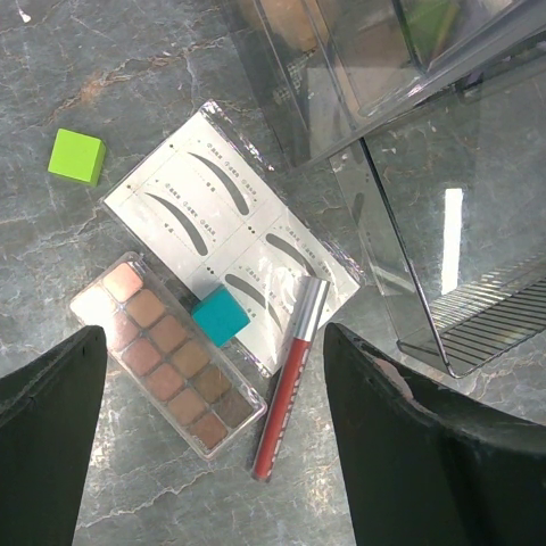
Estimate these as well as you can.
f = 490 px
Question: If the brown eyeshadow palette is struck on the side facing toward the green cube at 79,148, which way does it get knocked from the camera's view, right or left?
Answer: right

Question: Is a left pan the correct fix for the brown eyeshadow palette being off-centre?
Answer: yes

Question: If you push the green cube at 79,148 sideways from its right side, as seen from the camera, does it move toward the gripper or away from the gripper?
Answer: away from the gripper

